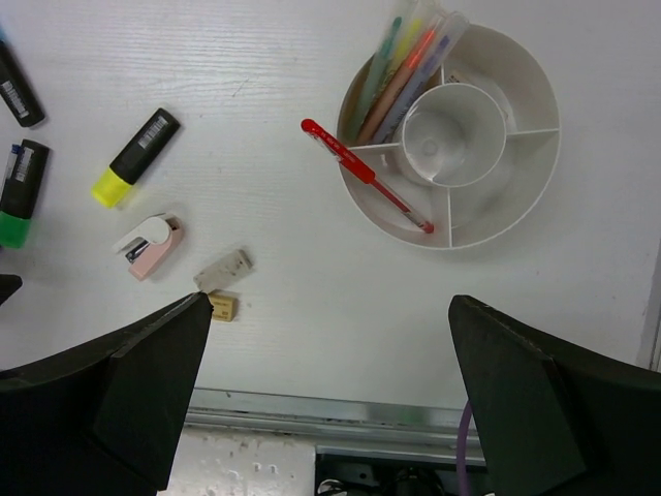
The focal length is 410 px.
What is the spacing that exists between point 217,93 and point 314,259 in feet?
0.571

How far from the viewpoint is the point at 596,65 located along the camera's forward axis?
1.096 feet

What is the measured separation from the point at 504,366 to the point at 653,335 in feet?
1.229

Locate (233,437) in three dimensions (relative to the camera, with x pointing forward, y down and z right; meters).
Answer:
(0.423, 0.200, -0.097)

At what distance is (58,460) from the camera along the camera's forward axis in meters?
0.069

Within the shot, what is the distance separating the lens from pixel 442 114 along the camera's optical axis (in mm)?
325

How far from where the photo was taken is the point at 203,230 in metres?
0.387

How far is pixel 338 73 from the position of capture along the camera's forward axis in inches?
13.86

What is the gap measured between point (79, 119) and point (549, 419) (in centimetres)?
43.5

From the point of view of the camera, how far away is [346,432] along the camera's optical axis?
419 mm

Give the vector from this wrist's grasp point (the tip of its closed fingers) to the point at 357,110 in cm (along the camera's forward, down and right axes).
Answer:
(14.1, -11.8, 2.2)

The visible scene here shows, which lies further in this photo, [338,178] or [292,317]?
[292,317]

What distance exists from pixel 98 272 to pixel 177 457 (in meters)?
0.214

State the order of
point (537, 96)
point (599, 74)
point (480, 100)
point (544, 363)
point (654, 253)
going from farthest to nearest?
1. point (654, 253)
2. point (599, 74)
3. point (537, 96)
4. point (480, 100)
5. point (544, 363)

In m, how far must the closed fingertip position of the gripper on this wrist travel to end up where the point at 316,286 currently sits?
0.240

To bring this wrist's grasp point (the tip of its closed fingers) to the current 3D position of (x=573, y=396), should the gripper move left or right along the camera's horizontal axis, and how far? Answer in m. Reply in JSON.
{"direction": "right", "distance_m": 0.044}

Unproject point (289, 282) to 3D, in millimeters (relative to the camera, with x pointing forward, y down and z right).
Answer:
(389, 35, -36)

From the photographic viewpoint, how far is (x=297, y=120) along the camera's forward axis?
14.26 inches

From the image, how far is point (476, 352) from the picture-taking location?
0.395ft

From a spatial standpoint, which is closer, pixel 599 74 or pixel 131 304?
pixel 599 74

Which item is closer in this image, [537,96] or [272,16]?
[537,96]

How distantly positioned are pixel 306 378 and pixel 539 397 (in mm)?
343

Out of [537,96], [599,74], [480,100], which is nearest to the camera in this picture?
[480,100]

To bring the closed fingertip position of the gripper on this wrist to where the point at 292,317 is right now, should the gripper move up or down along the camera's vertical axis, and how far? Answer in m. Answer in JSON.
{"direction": "down", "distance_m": 0.048}

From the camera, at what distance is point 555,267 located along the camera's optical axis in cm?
36.6

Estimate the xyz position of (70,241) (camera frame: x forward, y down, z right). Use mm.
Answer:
(400, -5, -254)

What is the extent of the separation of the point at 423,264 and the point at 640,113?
21.9 cm
